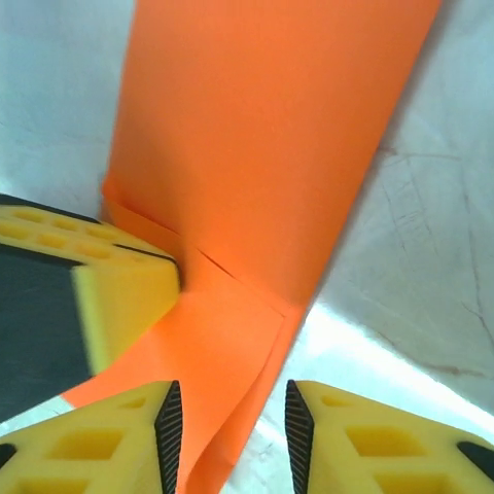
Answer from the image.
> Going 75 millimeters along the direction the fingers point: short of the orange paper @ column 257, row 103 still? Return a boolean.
False
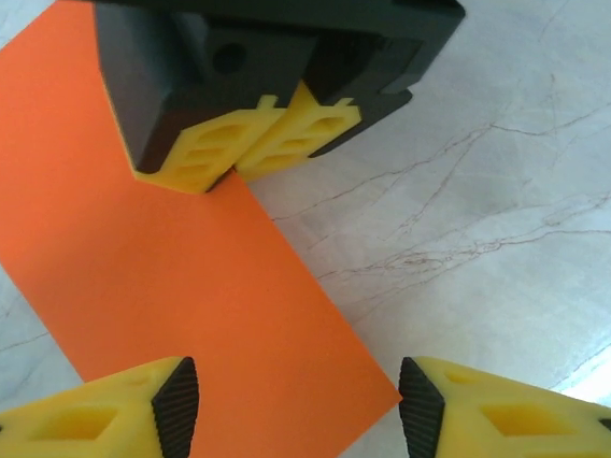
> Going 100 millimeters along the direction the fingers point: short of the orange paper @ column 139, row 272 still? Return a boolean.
False
